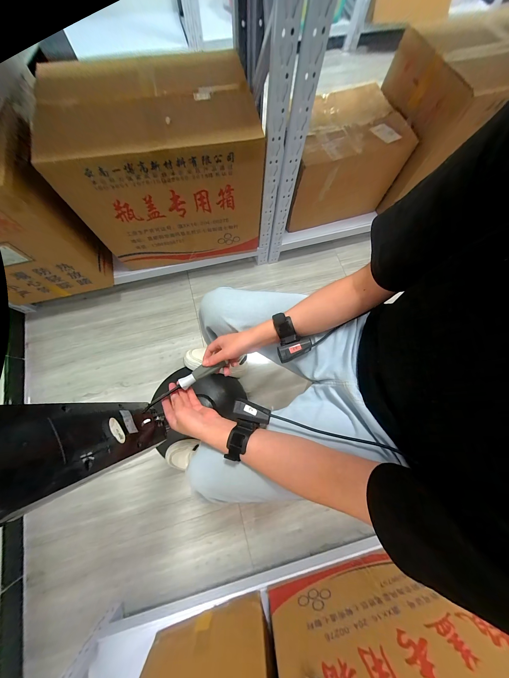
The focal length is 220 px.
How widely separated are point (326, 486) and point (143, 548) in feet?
3.107

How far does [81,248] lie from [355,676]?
1.350m

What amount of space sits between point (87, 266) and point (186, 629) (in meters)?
1.223

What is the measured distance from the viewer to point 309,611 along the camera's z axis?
569mm

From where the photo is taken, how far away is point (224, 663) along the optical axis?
508mm

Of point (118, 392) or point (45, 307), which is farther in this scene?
point (45, 307)

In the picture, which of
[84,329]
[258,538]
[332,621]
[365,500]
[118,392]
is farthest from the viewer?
[84,329]

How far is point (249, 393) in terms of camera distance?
983 mm

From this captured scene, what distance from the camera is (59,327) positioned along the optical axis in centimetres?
109.2

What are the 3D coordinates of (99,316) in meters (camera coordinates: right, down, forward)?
(-0.796, -0.114, 1.115)

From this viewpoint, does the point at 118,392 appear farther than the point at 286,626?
Yes

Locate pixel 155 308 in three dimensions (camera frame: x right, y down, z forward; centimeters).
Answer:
(-50.9, -15.9, 111.9)

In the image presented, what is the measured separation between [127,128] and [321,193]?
0.736m

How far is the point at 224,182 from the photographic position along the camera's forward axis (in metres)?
0.711

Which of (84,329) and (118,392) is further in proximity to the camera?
(84,329)

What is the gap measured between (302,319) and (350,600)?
75.9 centimetres

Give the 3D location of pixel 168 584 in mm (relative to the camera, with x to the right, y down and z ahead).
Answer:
(-314, 893, 788)

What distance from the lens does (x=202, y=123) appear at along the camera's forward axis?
28.18 inches

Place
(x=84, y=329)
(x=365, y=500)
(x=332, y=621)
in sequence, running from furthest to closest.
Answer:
(x=84, y=329)
(x=332, y=621)
(x=365, y=500)

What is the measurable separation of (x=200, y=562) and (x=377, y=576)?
59.9cm

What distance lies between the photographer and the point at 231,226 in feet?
2.946

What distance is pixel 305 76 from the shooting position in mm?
463

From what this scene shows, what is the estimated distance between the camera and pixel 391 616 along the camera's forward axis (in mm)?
508
